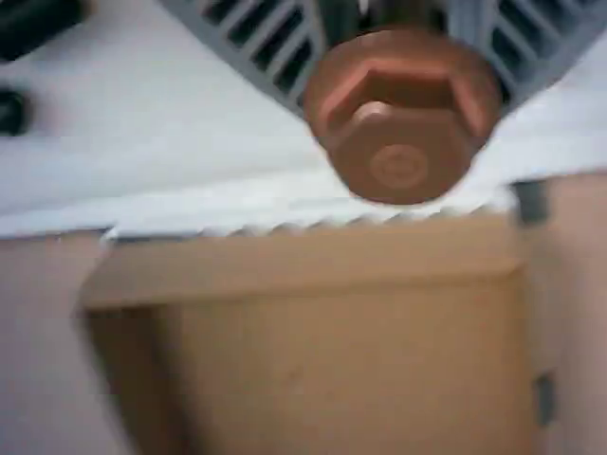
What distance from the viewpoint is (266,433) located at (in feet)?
0.844

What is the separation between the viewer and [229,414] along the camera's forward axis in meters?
0.259

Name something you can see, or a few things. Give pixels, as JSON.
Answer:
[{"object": "copper-coloured hex-head metal bolt", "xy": [403, 116]}]

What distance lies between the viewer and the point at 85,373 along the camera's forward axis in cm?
27.7
